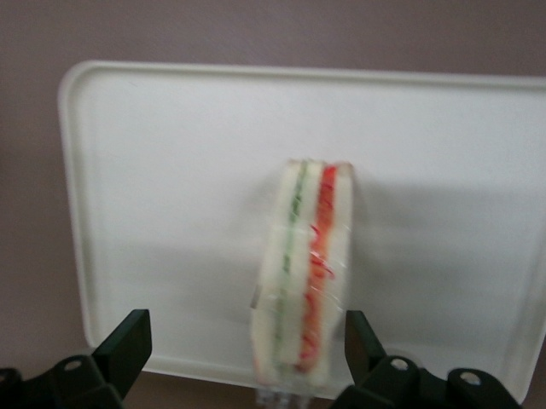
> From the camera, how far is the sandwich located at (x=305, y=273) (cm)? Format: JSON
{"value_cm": 18.7}
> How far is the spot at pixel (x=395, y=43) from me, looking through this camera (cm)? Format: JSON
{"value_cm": 21.9}
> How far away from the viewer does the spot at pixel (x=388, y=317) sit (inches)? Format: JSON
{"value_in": 10.6}
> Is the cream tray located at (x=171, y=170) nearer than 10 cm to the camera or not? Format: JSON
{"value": false}
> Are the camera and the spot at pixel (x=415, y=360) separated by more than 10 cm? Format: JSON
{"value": true}
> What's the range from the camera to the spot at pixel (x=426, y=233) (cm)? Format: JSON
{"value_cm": 24.8}
